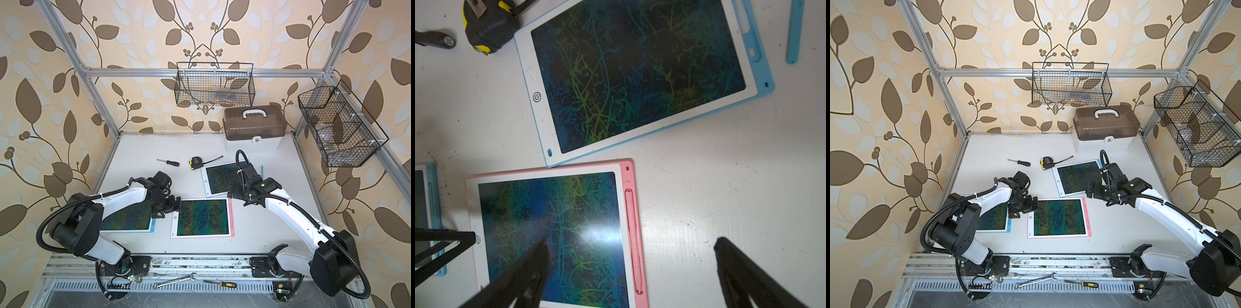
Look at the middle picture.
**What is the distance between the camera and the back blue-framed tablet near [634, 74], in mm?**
205 mm

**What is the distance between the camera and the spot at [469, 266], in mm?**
291 mm

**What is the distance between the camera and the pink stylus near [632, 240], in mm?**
212 mm

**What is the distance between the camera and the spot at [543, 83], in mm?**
241 mm

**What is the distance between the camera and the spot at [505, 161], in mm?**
264 mm

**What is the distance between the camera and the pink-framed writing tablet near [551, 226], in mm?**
244 mm

